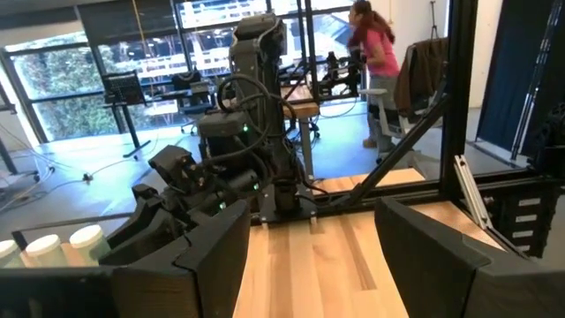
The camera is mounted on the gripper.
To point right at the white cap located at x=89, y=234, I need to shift 220 mm left and 121 mm down.
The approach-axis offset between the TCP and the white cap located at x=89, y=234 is 160 mm.
